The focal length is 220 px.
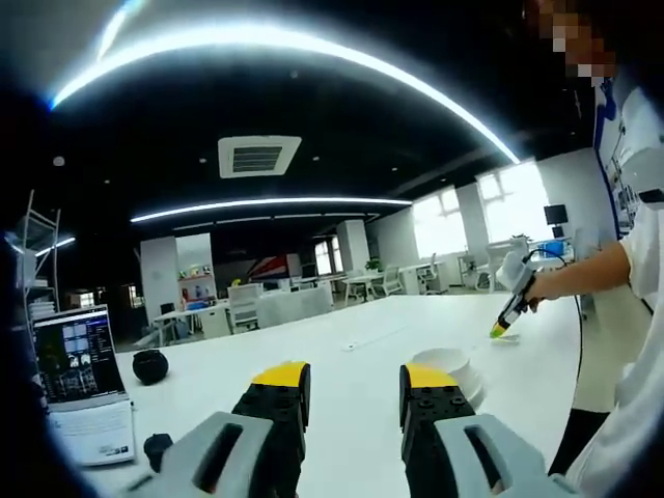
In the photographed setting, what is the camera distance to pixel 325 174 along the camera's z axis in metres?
3.463

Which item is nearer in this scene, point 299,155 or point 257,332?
point 257,332

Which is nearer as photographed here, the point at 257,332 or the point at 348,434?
the point at 348,434

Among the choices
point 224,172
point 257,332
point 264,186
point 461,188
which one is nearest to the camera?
point 257,332

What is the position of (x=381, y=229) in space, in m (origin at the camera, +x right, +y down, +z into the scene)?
(0.967, -1.121, 6.610)

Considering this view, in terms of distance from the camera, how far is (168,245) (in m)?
3.846

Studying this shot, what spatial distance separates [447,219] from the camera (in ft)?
16.669

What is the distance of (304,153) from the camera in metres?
2.646

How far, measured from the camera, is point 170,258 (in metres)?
3.842

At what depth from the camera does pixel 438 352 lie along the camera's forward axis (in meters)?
0.345

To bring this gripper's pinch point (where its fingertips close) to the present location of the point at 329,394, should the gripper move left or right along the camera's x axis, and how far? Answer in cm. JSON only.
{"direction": "left", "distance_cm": 3.7}

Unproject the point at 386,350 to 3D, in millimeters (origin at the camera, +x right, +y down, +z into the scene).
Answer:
(100, 228, 564)

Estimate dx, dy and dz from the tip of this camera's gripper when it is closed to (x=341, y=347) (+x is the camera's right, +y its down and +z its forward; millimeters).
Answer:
(-21, 199, 524)

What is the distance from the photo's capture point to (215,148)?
1931 mm

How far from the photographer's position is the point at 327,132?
7.527 feet

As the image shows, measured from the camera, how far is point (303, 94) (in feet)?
5.199

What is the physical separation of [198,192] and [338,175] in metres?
2.381

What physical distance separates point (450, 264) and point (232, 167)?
498.1 centimetres

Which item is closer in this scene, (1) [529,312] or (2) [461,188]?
(1) [529,312]

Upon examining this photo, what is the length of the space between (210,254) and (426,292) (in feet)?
15.024

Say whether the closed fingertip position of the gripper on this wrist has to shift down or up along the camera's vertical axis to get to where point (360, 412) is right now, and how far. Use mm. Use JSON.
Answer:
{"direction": "down", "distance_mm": 192}

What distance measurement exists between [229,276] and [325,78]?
15.442ft

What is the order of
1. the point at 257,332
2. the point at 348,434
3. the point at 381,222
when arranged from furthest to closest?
the point at 381,222
the point at 257,332
the point at 348,434

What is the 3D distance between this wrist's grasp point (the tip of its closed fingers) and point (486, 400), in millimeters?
294

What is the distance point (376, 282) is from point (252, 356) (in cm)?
389.4

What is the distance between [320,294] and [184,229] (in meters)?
4.806

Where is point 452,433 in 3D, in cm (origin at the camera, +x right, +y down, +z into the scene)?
(3.5, 5.6, 5.2)
